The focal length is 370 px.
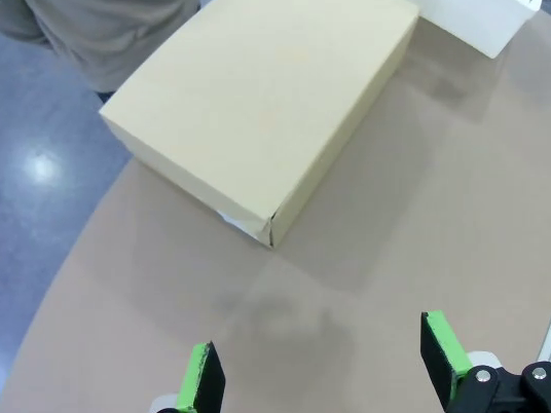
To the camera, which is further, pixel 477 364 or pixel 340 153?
pixel 340 153

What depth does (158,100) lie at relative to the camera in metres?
0.351

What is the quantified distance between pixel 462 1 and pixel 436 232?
372mm

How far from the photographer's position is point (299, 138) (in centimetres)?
33.9

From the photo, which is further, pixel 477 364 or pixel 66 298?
pixel 66 298

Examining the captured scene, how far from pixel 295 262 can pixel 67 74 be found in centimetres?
175.3

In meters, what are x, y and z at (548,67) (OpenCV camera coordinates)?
(0.513, -0.279, 0.540)

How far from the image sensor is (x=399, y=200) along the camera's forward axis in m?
0.447

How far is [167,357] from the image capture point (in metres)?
0.387

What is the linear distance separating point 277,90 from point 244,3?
0.140 meters

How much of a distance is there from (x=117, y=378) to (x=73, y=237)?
3.717 ft

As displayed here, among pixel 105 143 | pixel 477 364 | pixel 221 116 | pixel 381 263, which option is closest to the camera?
pixel 477 364

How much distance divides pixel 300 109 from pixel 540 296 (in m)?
0.401

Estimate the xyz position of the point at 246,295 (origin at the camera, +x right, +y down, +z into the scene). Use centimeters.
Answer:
(-3.4, 10.0, 41.0)

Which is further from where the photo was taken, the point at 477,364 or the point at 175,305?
the point at 175,305

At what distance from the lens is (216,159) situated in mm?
331

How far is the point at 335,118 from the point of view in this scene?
34.7cm

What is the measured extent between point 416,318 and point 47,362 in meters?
0.462

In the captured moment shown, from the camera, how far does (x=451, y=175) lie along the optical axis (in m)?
0.460

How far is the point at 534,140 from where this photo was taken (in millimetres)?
483

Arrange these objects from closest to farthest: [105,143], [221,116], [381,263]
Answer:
[221,116]
[381,263]
[105,143]

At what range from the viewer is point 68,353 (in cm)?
38.4

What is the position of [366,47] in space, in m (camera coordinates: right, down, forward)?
(0.098, -0.177, 0.377)
